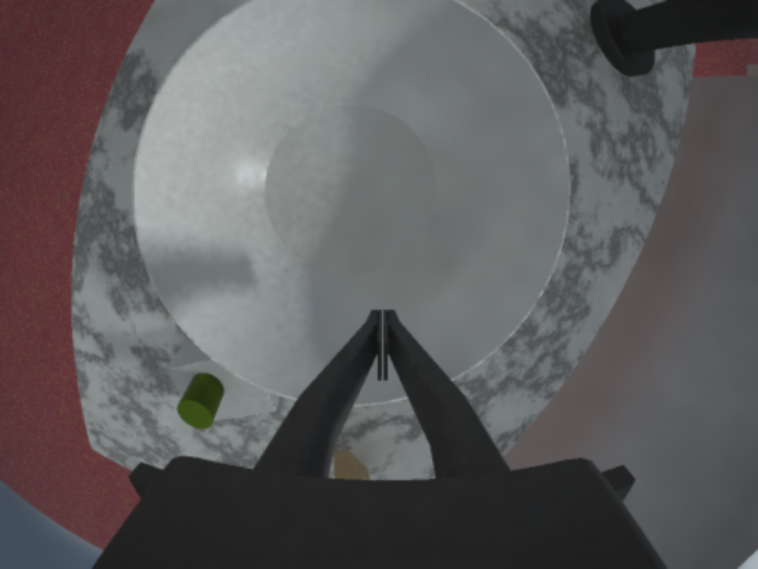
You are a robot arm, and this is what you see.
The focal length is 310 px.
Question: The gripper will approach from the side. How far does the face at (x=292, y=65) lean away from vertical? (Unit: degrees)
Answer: 39 degrees

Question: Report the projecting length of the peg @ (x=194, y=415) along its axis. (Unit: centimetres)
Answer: 3.3 centimeters

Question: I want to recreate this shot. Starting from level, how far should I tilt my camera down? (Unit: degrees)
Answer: 68 degrees

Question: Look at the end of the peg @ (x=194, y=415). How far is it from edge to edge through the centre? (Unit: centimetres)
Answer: 2.8 centimeters

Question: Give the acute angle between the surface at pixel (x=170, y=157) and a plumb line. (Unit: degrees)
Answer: 18 degrees

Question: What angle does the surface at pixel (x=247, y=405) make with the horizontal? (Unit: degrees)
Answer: 0 degrees

